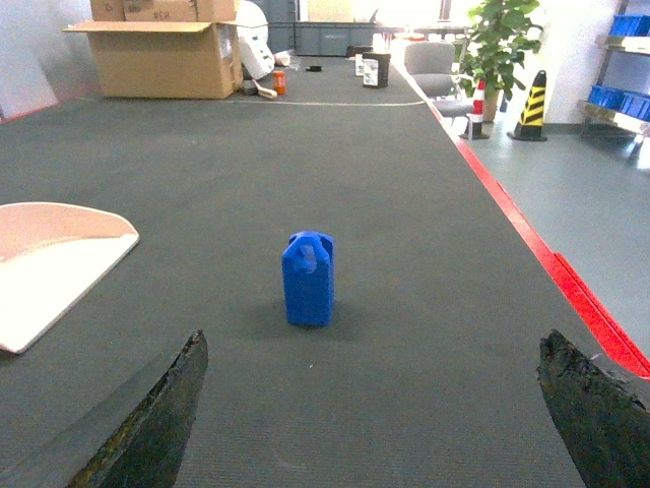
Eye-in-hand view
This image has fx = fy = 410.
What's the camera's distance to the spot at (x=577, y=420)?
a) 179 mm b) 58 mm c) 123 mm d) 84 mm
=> d
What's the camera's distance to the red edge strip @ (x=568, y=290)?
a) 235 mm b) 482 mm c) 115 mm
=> b
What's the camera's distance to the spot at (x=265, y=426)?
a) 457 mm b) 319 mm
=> b
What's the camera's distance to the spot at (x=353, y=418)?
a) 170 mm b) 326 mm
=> b
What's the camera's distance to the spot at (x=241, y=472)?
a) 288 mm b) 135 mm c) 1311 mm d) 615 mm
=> a
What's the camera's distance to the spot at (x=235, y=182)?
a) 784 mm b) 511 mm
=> a
